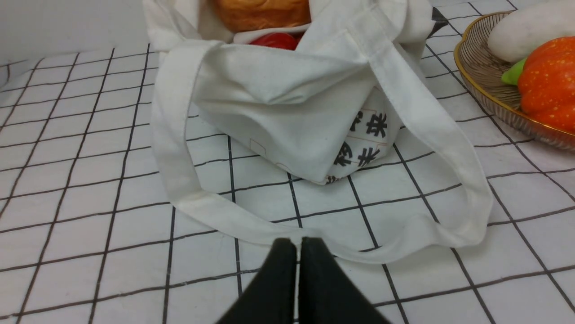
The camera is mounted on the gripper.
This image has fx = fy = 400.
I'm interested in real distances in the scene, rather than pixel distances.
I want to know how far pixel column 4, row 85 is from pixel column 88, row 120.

Looks like 0.170 m.

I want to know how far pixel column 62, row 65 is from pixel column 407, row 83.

Looks like 0.464 m.

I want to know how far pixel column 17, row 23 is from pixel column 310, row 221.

Looks like 0.494 m.

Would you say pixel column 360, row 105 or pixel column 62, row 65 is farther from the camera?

Pixel column 62, row 65 is more distant.

